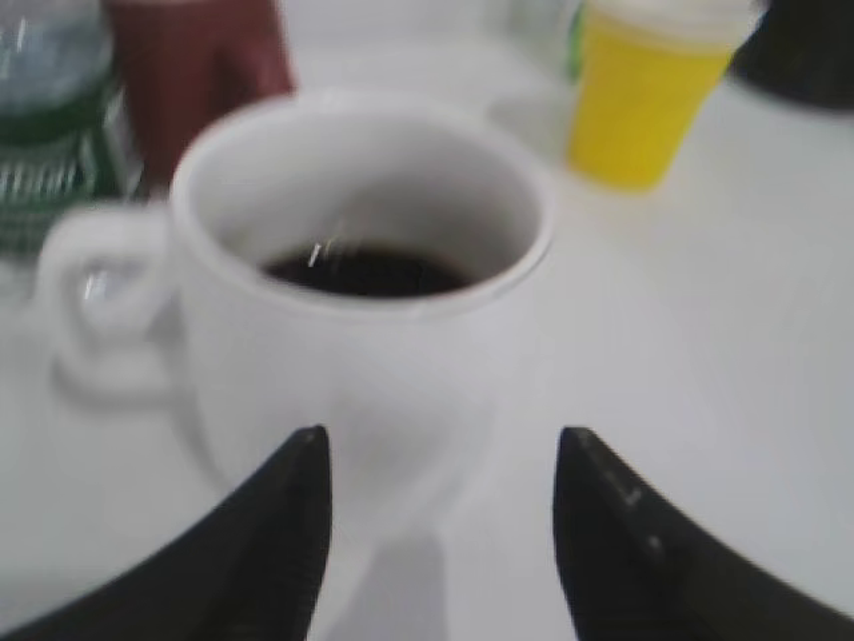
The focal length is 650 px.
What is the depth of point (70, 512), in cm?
17.1
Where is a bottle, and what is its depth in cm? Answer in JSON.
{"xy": [67, 143], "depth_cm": 18.0}
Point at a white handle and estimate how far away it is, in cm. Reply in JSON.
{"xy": [111, 357], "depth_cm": 17.2}
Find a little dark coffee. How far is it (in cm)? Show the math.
Position in the image: (366, 273)
Endpoints: (263, 270), (462, 274)
Apparent size = √((462 − 263)² + (274 − 270)²) = 199 px
Physical size ≈ 5.7 cm
Distance from the camera = focal length × physical size / apparent size = 650 × 5.7 / 199 = 18.6 cm
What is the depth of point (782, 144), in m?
0.36
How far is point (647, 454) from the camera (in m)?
0.20
